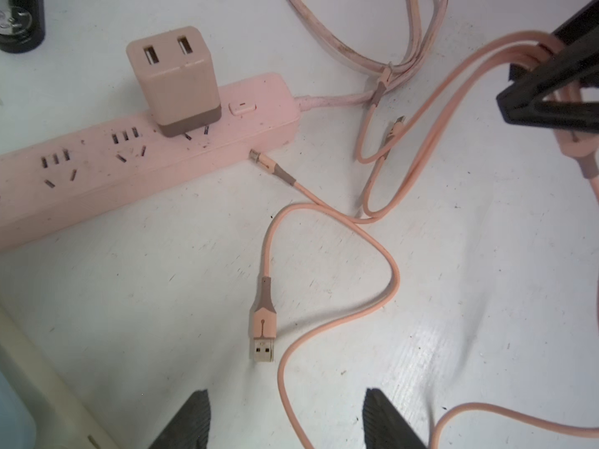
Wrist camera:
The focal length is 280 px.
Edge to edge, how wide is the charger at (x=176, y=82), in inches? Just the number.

1.6

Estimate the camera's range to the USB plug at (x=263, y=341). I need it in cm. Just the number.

17.8

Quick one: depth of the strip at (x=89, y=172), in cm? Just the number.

17.1

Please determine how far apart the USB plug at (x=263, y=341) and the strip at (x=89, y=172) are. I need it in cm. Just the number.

14.5

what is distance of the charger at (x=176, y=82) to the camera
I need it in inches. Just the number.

6.0

